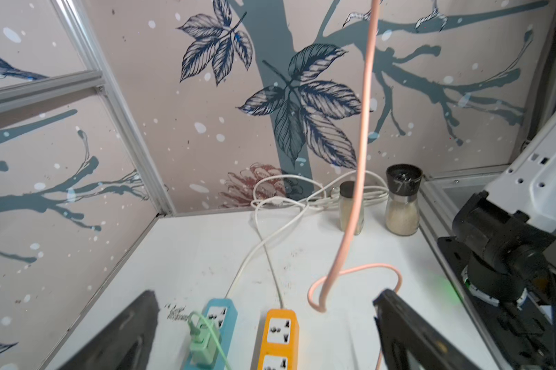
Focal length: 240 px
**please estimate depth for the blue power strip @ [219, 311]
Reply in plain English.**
Roughly 40.4cm.

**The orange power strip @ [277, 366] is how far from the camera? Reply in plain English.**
The depth is 31.7cm.

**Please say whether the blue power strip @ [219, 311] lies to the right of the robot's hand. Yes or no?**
no

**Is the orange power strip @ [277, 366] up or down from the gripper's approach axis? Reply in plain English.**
Go down.

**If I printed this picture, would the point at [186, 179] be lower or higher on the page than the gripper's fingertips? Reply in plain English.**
The point at [186, 179] is higher in the picture.

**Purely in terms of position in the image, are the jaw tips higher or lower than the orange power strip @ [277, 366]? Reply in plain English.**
In the image, the jaw tips appear higher than the orange power strip @ [277, 366].

